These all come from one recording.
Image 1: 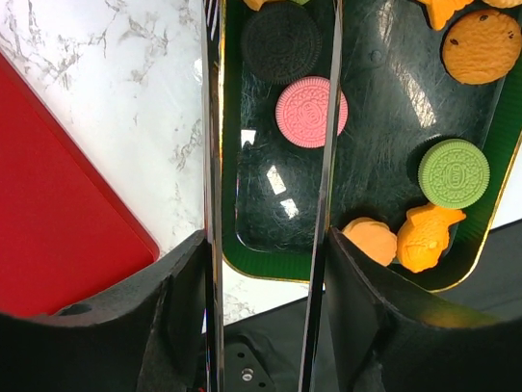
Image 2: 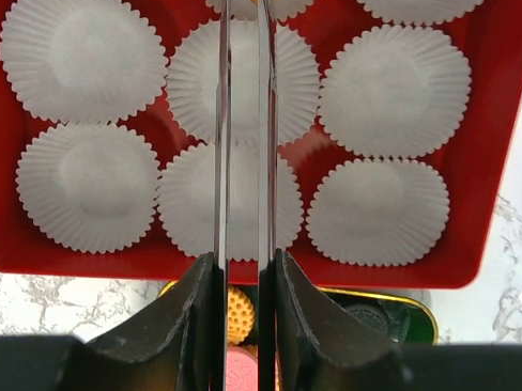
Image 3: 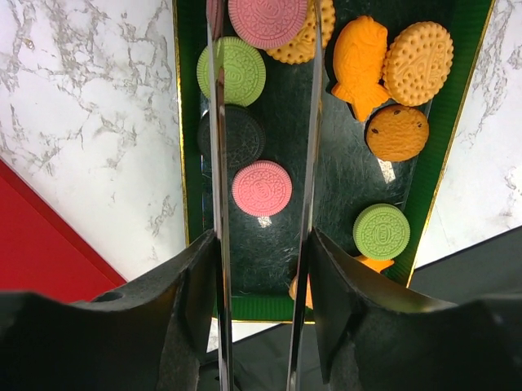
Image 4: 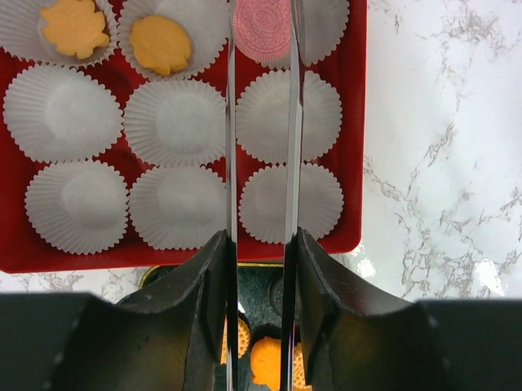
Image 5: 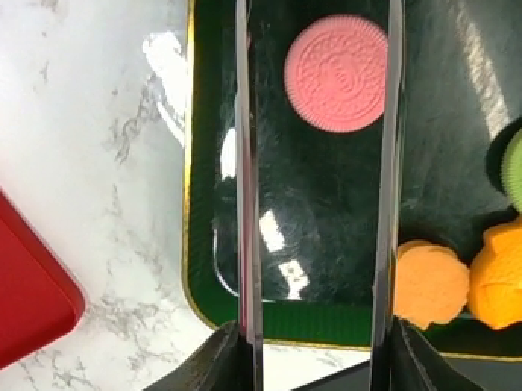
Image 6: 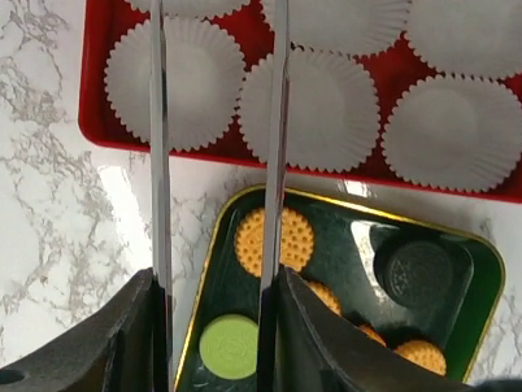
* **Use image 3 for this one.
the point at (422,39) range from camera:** 0.188 m.
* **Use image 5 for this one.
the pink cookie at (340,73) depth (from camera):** 0.237 m.
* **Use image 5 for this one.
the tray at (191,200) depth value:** 0.245 m.
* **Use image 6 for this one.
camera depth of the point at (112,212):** 0.317 m.
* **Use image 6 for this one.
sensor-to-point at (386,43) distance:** 0.281 m.
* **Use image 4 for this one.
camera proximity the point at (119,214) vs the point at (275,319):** The point at (119,214).
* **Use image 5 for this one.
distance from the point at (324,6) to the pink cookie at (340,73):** 0.026 m.
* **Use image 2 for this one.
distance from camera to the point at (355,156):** 0.238 m.
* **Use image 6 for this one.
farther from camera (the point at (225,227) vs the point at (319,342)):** The point at (225,227).
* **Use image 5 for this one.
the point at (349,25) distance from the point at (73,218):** 0.145 m.
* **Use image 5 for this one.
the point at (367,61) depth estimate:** 0.235 m.
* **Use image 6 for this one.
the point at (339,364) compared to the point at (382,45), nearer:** The point at (339,364).
